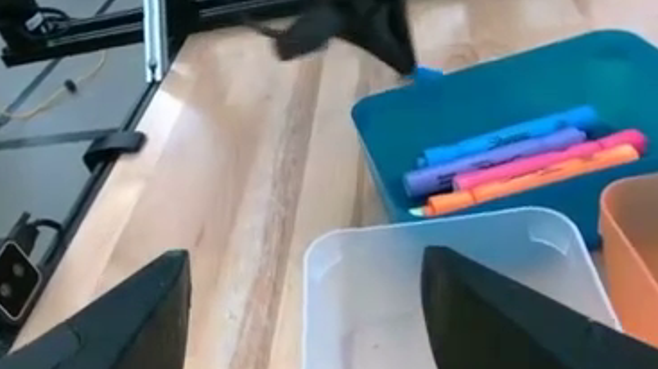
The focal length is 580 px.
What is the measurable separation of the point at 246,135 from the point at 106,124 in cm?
193.6

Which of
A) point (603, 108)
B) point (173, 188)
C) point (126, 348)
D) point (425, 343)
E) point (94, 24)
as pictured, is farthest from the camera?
point (94, 24)

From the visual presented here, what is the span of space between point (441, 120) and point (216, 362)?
225 mm

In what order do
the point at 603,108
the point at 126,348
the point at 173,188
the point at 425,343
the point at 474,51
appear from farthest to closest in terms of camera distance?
the point at 474,51 → the point at 173,188 → the point at 603,108 → the point at 425,343 → the point at 126,348

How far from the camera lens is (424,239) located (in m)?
0.318

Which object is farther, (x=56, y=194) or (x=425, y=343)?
(x=56, y=194)

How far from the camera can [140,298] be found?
0.079 m

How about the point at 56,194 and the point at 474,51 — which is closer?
the point at 474,51

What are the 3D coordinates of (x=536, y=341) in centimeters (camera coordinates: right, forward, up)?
(2.5, 7.5, -1.9)

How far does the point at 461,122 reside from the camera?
425 millimetres

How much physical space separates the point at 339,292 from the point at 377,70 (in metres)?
0.268

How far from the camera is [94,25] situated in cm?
74.2

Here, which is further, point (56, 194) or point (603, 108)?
point (56, 194)

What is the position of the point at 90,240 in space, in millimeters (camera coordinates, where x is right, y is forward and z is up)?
(-188, 439, -45)

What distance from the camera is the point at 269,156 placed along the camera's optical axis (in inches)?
18.88

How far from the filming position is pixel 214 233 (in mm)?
419

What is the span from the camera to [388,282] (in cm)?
33.6

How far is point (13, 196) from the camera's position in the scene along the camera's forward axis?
1998 mm

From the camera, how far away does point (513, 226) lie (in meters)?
0.314

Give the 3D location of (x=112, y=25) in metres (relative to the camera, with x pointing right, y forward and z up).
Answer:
(-0.289, 0.737, 0.212)

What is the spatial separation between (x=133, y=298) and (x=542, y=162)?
0.337 m

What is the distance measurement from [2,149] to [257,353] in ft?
7.768

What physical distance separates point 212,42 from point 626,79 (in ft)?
1.448
